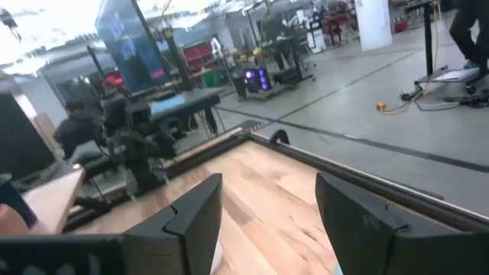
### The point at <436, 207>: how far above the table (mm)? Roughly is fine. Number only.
18

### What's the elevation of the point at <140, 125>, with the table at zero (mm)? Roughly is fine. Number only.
208

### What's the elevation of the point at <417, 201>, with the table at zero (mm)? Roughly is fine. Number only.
18

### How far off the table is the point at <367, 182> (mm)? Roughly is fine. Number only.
16

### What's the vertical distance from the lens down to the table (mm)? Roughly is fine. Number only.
327

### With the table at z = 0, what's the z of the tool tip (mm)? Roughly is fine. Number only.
267

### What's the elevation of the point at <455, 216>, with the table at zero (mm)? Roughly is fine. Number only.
18

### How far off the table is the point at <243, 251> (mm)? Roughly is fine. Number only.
0

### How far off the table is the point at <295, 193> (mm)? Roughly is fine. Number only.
0

